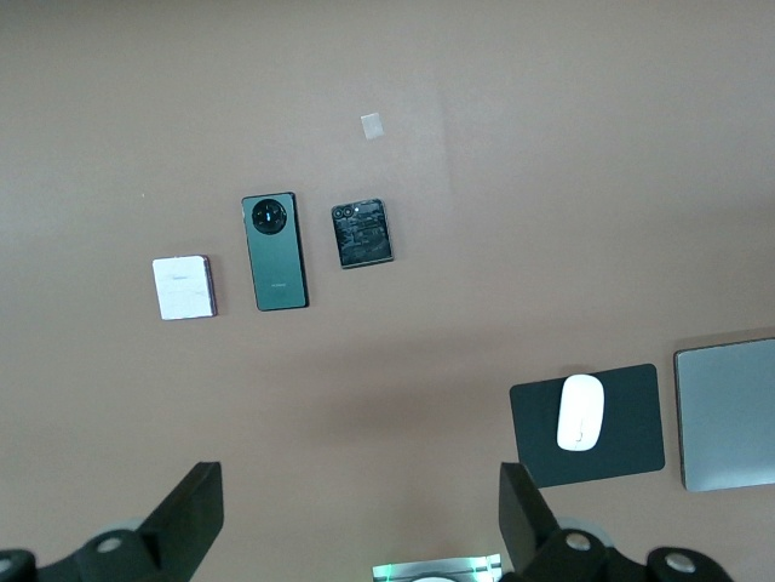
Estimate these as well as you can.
**What is the real-world size of the white mouse at its longest, in millimeters? Just the number.**
112

**Width across the white mouse, please. (Unit: millimeters) Just the number.**
57

**So how far away from us is the white mouse in this picture, in millimeters? Just the number.**
646

**Let me know the depth of the closed grey laptop. (Unit: millimeters) Just the number.**
651

